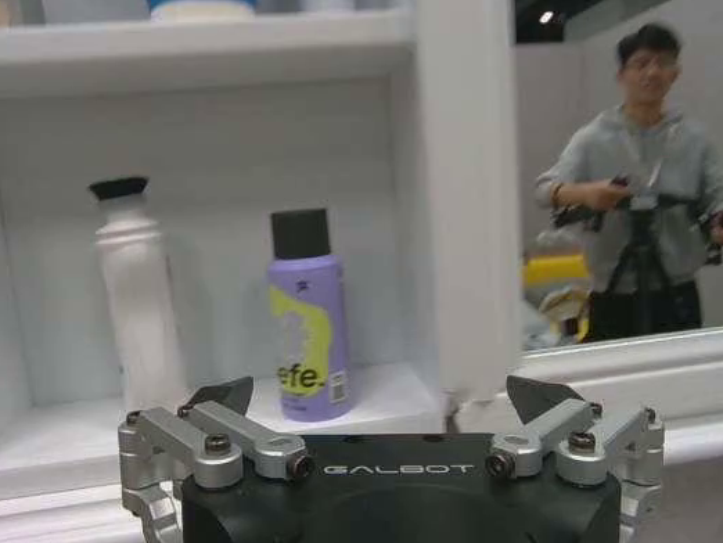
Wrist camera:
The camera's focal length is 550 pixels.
Say the depth of the point at (x=75, y=208). Reply in plain English. Answer: The depth of the point at (x=75, y=208) is 36 cm.
Say the depth of the white bottle at (x=136, y=290). Reply in plain English. Answer: The depth of the white bottle at (x=136, y=290) is 31 cm.
Say the depth of the point at (x=340, y=81). Reply in plain English. Answer: The depth of the point at (x=340, y=81) is 37 cm.
Say the depth of the point at (x=345, y=39). Reply in plain English. Answer: The depth of the point at (x=345, y=39) is 28 cm.
Say the depth of the purple bottle at (x=308, y=315). Reply in plain English. Answer: The depth of the purple bottle at (x=308, y=315) is 31 cm.
